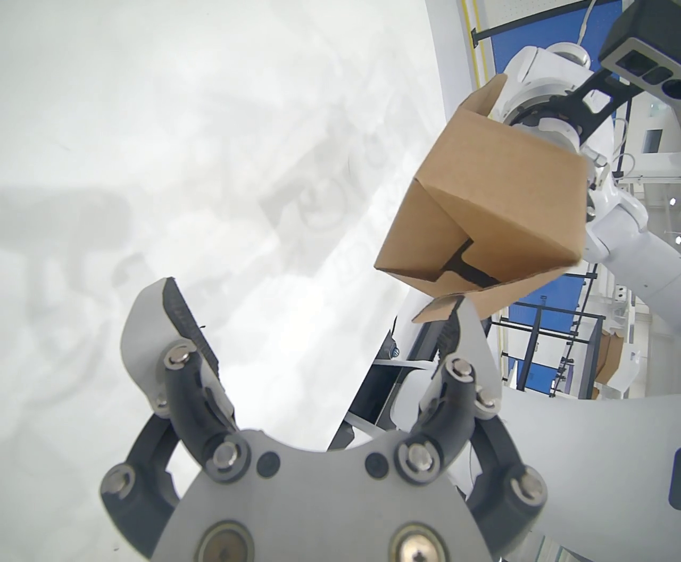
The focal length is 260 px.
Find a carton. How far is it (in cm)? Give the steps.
Location: (479, 213)
Opposite edges: (422, 163), (584, 244)
Size in pixels = sqrt((584 - 422)^2 + (244 - 163)^2) = 181 px
Real size ≈ 7.9 cm
Distance = focal length * real size / size in pixels = 260 * 7.9 / 181 = 11.3 cm
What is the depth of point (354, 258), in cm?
36.9
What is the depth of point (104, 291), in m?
0.16
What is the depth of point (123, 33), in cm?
14.3
